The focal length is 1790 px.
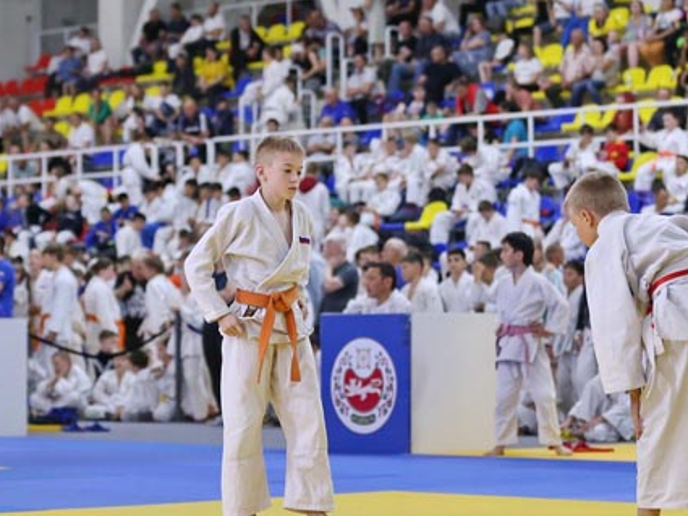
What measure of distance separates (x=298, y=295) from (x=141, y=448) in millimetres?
6274

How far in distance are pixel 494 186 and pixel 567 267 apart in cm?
529

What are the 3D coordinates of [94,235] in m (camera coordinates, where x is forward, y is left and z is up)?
(23.18, 3.21, 0.29)

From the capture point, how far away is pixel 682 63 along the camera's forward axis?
20803 millimetres

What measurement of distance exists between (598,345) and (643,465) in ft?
1.36

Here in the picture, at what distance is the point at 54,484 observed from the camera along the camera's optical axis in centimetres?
1010

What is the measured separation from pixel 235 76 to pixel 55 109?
12.9 feet

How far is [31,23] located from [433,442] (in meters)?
23.3

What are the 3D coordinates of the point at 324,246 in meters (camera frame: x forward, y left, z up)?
(16.79, 0.18, 0.11)

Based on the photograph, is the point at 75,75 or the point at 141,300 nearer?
the point at 141,300

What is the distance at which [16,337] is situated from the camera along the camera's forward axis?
15275 mm

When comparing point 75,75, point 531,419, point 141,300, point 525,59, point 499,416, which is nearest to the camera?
point 499,416

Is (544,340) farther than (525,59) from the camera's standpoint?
No

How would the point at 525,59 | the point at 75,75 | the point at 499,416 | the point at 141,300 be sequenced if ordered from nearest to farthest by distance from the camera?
the point at 499,416 < the point at 141,300 < the point at 525,59 < the point at 75,75

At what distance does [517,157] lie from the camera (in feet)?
66.9

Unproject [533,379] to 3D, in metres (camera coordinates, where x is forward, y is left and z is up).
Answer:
(12.34, -1.31, -0.84)

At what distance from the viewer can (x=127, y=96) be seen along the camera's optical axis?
92.7ft

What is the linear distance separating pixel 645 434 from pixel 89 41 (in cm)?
2580

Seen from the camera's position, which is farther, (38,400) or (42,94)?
(42,94)

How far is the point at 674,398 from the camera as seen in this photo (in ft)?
19.0

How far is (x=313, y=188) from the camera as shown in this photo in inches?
794

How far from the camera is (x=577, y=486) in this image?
9773 mm

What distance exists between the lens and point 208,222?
1902cm
